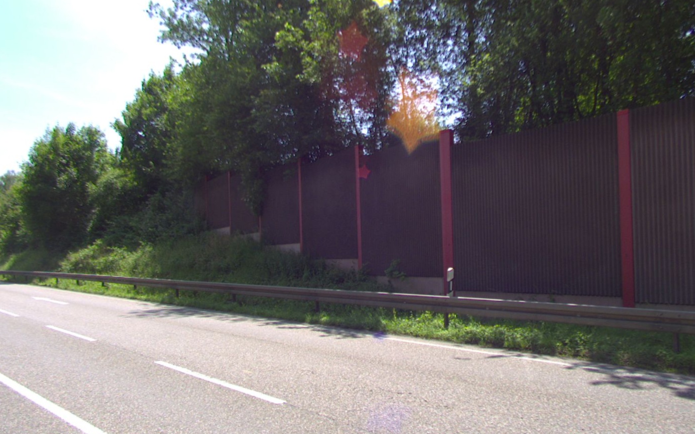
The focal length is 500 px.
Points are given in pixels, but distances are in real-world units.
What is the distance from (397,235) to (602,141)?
578cm

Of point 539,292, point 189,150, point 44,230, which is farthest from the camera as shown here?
point 44,230

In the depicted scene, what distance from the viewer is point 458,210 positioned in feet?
38.6

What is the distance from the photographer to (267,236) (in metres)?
21.1

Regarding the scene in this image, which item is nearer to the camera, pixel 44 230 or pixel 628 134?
pixel 628 134

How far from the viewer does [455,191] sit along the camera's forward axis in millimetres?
11861

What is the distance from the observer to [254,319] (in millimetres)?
12347

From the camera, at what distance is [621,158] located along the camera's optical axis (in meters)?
9.26

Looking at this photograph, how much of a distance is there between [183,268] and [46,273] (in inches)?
760

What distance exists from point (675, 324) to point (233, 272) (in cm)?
1610

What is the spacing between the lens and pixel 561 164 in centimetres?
1006

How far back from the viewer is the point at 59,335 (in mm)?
9702

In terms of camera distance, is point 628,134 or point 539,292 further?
point 539,292

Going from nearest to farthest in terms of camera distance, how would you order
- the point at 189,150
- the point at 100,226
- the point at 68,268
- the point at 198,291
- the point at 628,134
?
the point at 628,134 → the point at 198,291 → the point at 189,150 → the point at 68,268 → the point at 100,226

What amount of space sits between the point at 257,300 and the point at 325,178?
4.55 meters

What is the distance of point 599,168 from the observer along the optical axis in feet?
31.2

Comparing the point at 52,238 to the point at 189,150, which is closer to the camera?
the point at 189,150

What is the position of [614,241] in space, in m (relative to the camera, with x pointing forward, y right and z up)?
(9.25, 5.04, -0.45)

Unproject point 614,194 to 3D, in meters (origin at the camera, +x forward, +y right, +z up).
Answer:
(9.29, 5.04, 0.40)

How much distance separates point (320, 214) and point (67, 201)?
31.1m

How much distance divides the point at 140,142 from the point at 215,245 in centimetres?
1968

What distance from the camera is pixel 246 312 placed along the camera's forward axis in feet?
45.0

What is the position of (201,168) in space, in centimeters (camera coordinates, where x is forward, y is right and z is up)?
(2925, -836, 267)
